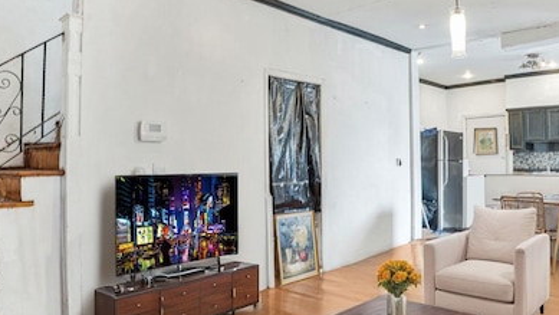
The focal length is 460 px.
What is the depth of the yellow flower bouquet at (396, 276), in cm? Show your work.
Endpoints: (376, 278), (421, 278)
Real size ≈ 24.9 cm
Apparent size = 421 - 376 = 45 px
Depth = focal length × real size / apparent size = 460 × 24.9 / 45 = 254.5 cm
